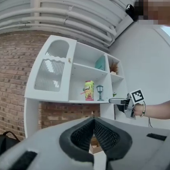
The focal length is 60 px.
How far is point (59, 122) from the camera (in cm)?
56.5
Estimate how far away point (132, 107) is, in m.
0.264
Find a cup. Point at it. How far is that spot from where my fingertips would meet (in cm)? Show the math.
Where the fingertips would meet: at (97, 115), depth ≈ 11.0 cm
Cup: at (88, 91), depth ≈ 48.8 cm
Forward = object depth − fingertip depth = 48.8 − 11.0 = 37.8 cm
Right of the fingertips ≈ -4.9 cm
Down from the fingertips ≈ -2.8 cm
Straight-line distance = √(forward² + right² + down²) = √(37.8² + (-4.9)² + (-2.8)²) = 38.2 cm
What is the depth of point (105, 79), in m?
0.675
